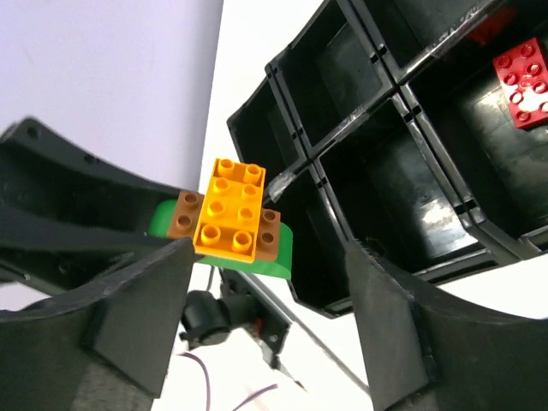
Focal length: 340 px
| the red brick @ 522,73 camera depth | 27 centimeters. |
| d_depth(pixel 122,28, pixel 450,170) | 30 centimeters. |
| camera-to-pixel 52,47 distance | 52 centimeters. |
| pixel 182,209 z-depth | 20 centimeters. |
